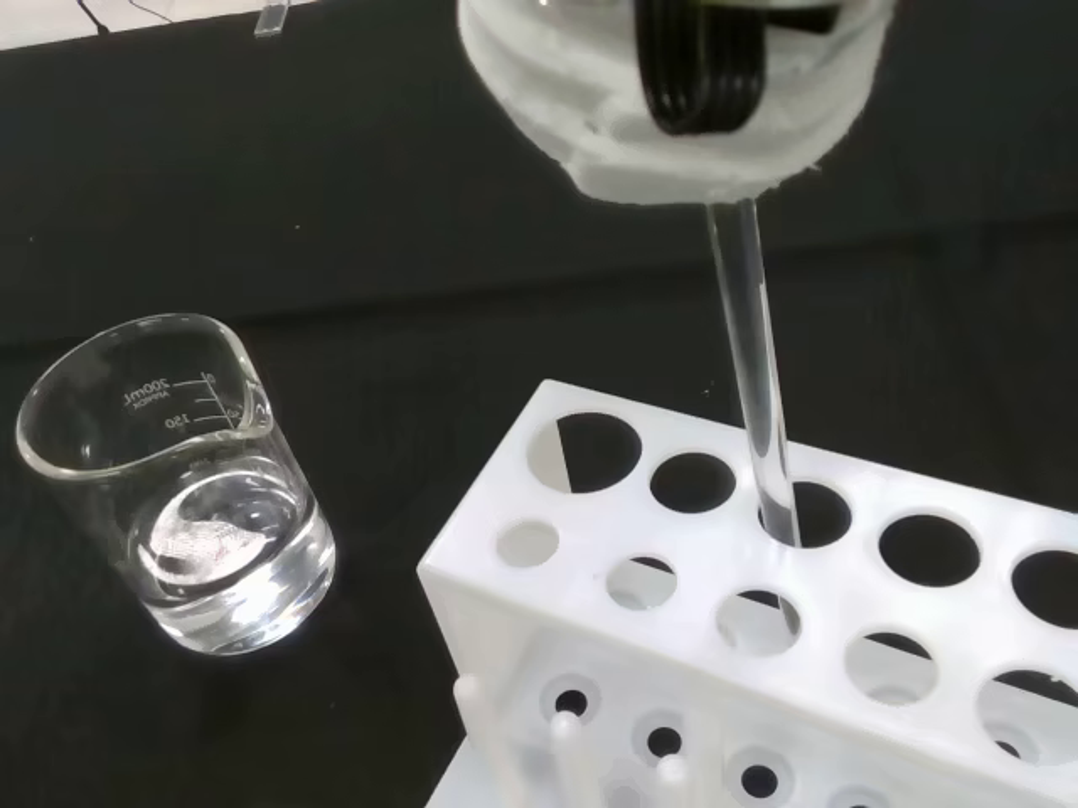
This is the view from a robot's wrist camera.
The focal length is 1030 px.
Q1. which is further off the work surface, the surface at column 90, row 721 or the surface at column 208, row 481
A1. The one that's higher is the surface at column 208, row 481.

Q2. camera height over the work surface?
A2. The camera is 29.2 cm above the work surface.

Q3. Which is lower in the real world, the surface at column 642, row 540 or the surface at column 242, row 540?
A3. Of the surface at column 642, row 540 and the surface at column 242, row 540, the surface at column 242, row 540 is lower.

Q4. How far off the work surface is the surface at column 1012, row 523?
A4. The surface at column 1012, row 523 is 8.9 cm above the work surface.

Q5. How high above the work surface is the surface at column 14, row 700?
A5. The surface at column 14, row 700 is 0.0 cm above the work surface.

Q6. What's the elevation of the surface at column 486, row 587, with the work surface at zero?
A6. Measured up from the work surface, the surface at column 486, row 587 is at 8.8 cm.

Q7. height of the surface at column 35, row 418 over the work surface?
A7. The surface at column 35, row 418 is 9.3 cm above the work surface.

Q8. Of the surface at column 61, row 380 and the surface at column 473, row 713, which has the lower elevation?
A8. Of the surface at column 61, row 380 and the surface at column 473, row 713, the surface at column 473, row 713 is lower.

